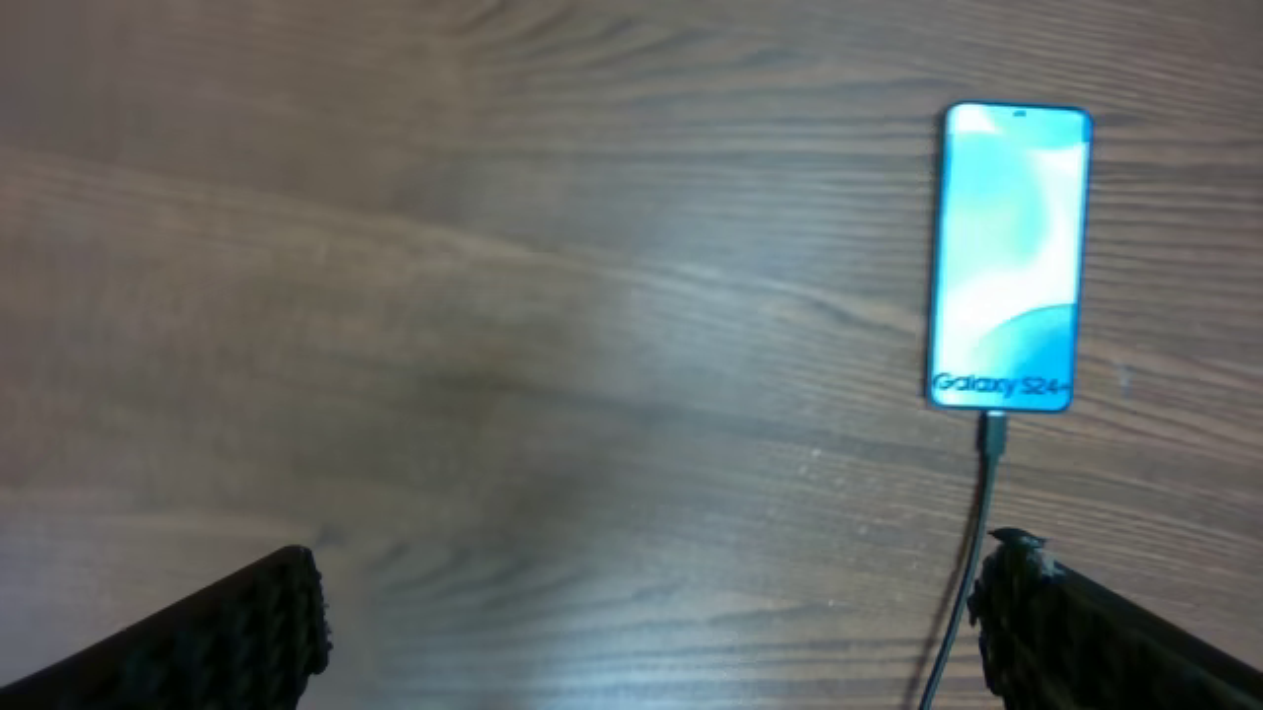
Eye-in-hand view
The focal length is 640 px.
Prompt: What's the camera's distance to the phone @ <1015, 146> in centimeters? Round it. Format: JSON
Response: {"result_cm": 32}

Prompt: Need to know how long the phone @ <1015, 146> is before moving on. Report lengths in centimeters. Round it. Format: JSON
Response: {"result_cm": 15}

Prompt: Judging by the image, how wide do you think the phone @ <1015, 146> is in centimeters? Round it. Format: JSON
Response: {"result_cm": 8}

